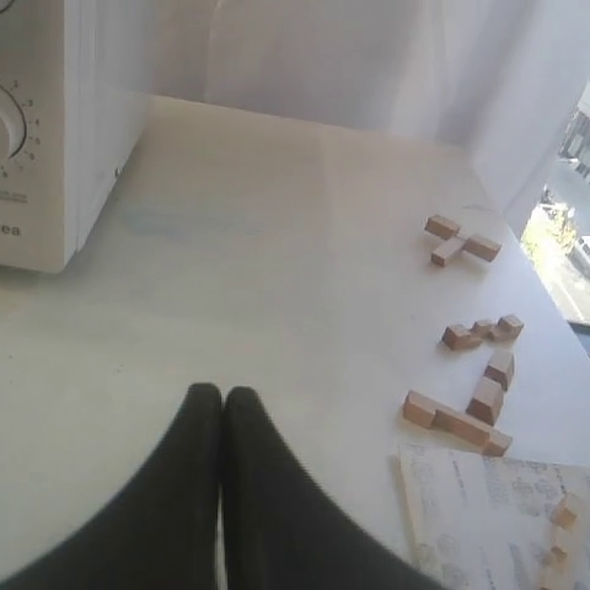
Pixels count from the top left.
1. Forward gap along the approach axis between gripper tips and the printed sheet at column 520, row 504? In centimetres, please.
13.6 cm
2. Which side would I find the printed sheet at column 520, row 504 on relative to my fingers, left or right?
right
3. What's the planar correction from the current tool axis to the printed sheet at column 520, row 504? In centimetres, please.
right 14.7 cm, down 14.0 cm
